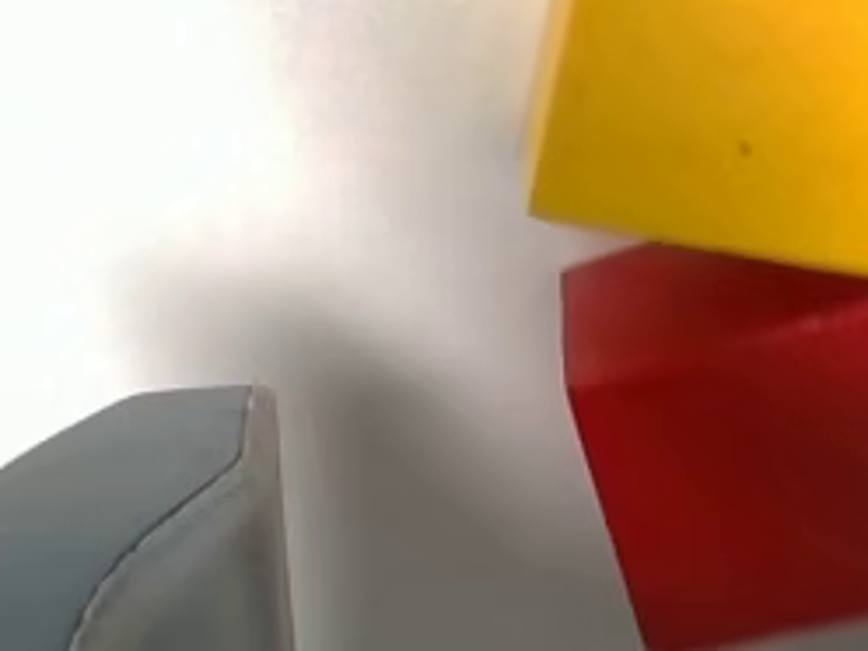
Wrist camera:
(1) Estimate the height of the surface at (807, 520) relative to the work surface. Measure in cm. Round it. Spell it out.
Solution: Four centimetres
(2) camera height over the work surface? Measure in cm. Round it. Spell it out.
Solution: Eighteen centimetres
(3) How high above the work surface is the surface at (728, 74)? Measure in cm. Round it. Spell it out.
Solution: Four centimetres
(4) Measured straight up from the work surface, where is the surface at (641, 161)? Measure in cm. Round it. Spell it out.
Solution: Four centimetres
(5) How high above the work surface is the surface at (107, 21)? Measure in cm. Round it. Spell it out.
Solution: Zero centimetres
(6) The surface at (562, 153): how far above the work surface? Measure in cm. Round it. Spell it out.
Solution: Four centimetres
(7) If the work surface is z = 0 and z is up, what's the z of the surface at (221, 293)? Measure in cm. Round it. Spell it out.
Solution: Zero centimetres
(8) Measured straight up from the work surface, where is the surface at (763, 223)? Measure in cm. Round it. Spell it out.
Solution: Four centimetres
